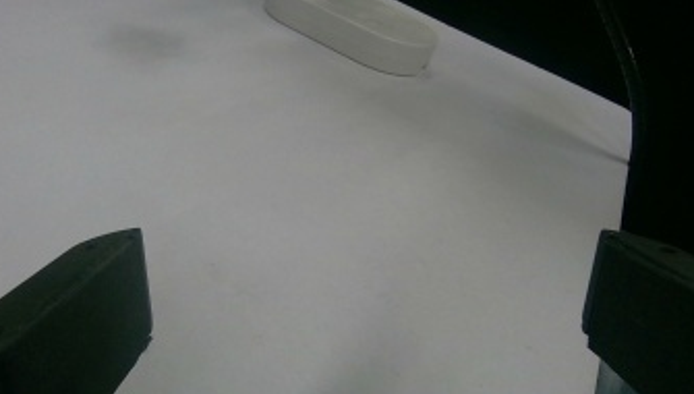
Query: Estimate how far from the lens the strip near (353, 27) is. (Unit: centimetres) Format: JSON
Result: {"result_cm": 40.2}
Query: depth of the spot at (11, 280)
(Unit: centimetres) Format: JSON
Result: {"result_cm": 16.0}
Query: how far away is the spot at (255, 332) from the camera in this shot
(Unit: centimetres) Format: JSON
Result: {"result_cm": 17.5}
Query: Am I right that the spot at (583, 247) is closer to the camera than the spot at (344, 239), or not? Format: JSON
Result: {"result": false}
